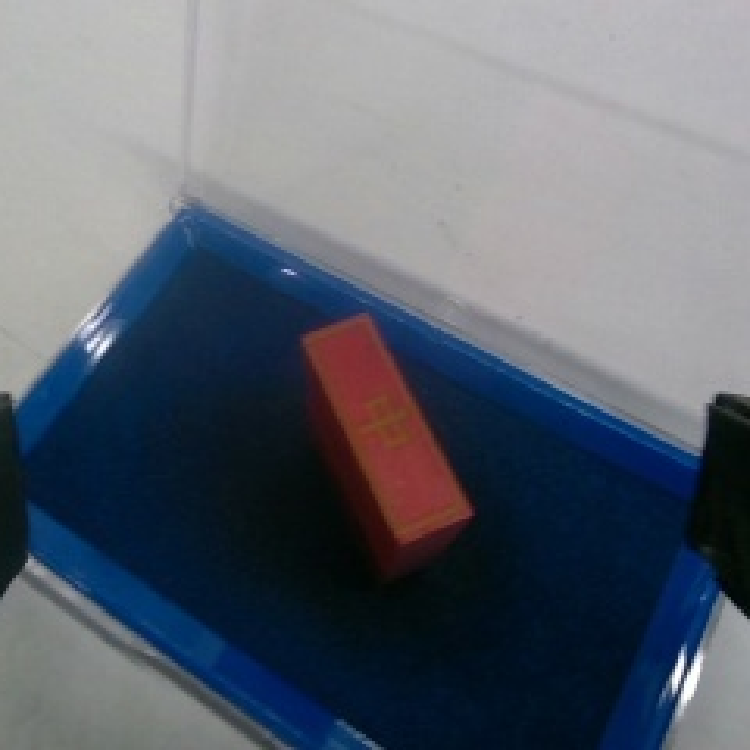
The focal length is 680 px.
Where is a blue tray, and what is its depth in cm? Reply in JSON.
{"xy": [520, 648], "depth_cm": 11.8}
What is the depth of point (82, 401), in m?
0.142
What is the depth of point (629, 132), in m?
0.183
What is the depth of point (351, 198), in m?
0.179
